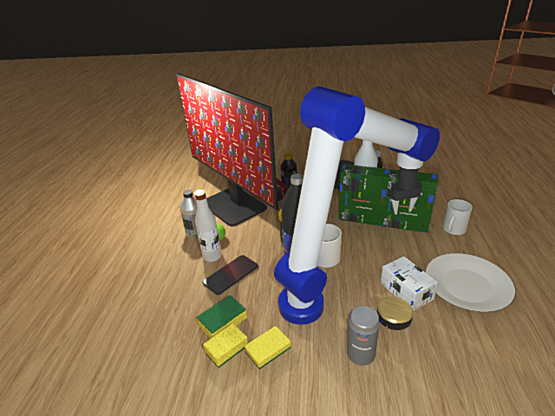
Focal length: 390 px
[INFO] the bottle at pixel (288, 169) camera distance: 1.45m
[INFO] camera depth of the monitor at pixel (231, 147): 1.27m
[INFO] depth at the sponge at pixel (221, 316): 0.97m
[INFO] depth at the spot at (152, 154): 1.86m
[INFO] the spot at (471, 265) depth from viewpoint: 1.10m
